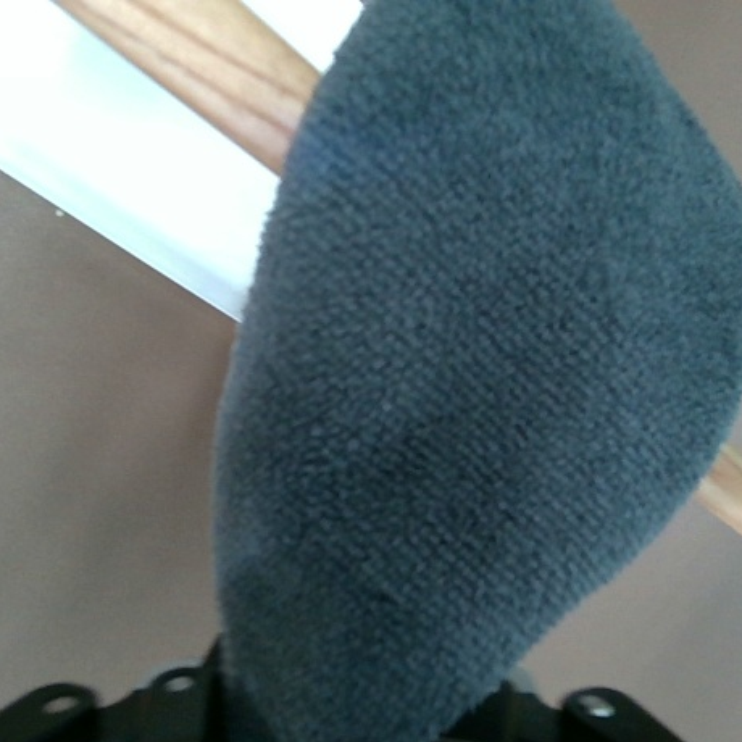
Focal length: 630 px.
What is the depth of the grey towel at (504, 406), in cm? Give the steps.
Real span ~ 7.8 cm
Edges: (238, 338), (712, 460)
Apparent span = sqrt((712 - 238)**2 + (460 - 338)**2) = 489 px
Depth = focal length * real span / apparent span = 630 * 7.8 / 489 = 10.0 cm
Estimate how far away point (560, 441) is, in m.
0.096
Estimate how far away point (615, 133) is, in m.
0.096
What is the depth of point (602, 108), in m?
0.095
